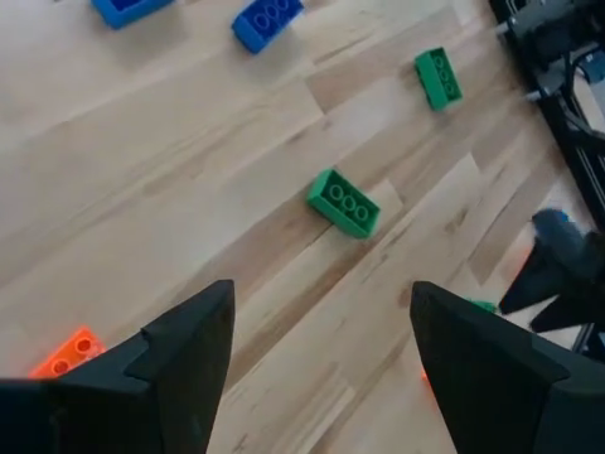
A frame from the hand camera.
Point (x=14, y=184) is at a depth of ten inches.
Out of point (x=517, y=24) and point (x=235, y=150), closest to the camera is point (x=235, y=150).
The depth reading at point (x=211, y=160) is thirteen inches.
